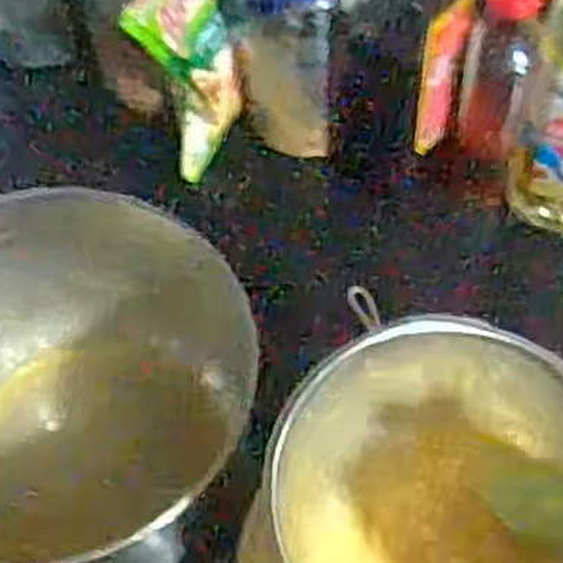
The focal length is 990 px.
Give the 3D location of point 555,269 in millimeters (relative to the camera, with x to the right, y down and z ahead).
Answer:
(199, -9, 709)

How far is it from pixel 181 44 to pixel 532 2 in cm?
23.3

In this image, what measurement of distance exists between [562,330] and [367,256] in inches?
6.25

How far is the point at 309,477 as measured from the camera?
47.5cm

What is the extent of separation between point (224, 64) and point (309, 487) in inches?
13.71

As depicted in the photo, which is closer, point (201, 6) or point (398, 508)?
point (398, 508)

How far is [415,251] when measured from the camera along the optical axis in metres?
0.752

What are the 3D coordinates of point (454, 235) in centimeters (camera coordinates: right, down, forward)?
(13.1, -3.5, 74.3)

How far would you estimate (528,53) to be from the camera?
2.035 feet

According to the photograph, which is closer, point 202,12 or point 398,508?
point 398,508

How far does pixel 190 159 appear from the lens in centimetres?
75.2

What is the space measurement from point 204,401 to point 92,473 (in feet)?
0.300

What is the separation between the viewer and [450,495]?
0.475 m

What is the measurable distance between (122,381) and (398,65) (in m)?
0.298

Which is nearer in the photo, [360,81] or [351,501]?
[351,501]

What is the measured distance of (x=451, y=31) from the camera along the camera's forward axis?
619 mm

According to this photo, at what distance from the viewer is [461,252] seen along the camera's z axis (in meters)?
0.742

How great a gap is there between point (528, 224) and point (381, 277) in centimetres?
11.9

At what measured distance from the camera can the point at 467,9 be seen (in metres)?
0.620

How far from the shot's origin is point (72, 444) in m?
0.692

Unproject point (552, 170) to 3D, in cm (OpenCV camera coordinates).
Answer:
(18.5, -7.6, 67.0)
